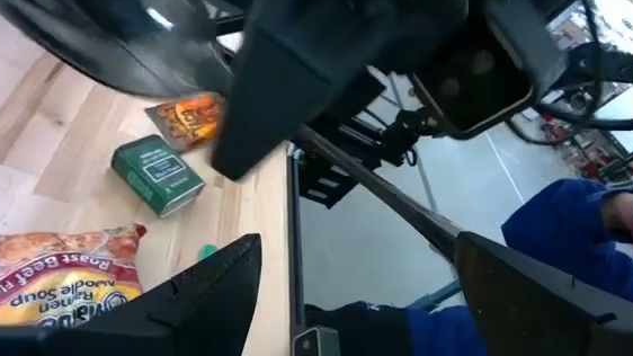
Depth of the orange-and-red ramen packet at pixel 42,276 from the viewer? 0.271 meters.
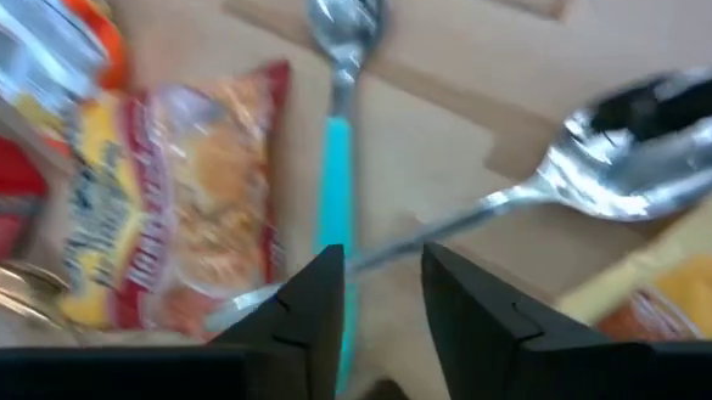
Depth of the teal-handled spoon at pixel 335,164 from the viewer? 0.164 meters.
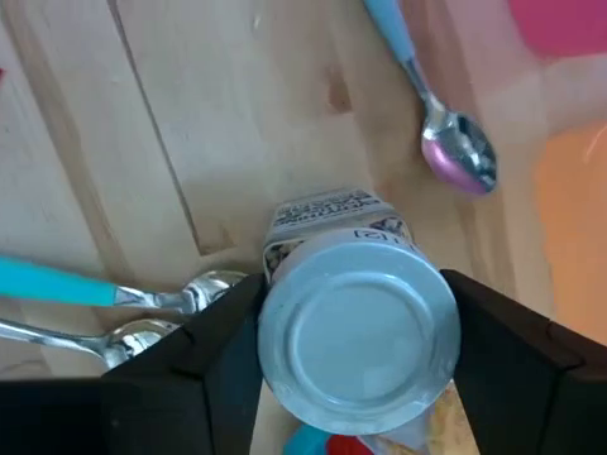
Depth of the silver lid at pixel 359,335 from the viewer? 0.088 meters.
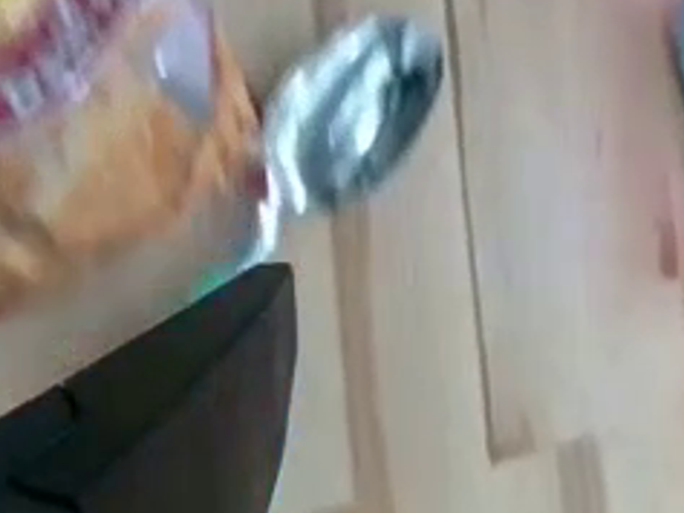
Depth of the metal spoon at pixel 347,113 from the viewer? 0.239 meters.
